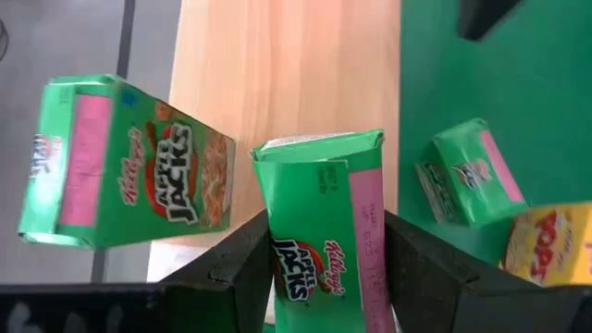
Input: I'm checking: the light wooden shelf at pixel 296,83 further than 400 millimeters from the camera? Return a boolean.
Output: False
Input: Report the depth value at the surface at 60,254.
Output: 1511 millimeters.
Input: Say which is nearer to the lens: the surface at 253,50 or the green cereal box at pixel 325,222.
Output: The green cereal box at pixel 325,222.
